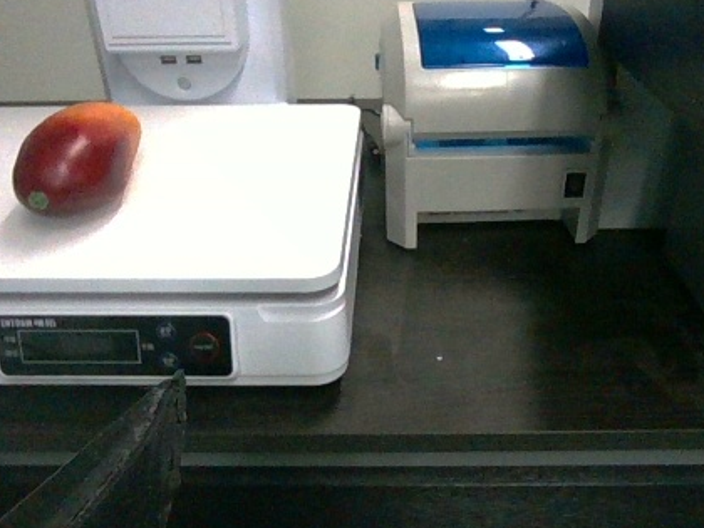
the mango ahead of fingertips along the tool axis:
28.4 cm.
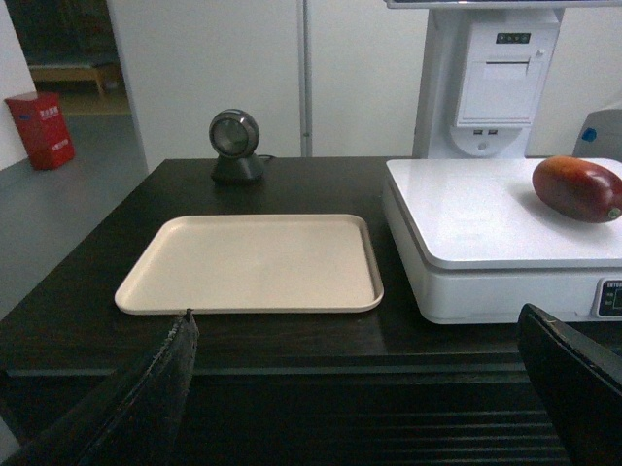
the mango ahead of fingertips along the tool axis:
28.2 cm.
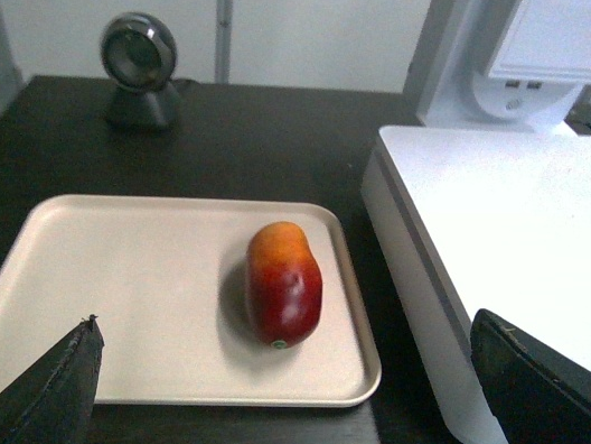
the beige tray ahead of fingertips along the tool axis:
22.0 cm.
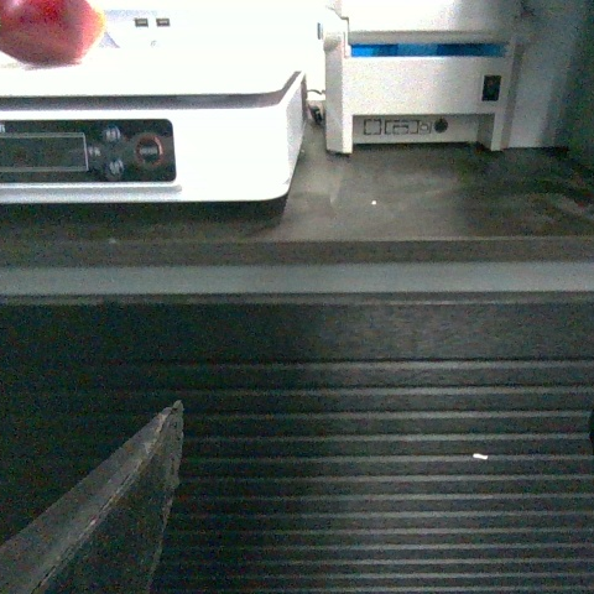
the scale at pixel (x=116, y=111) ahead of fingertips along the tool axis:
21.8 cm.
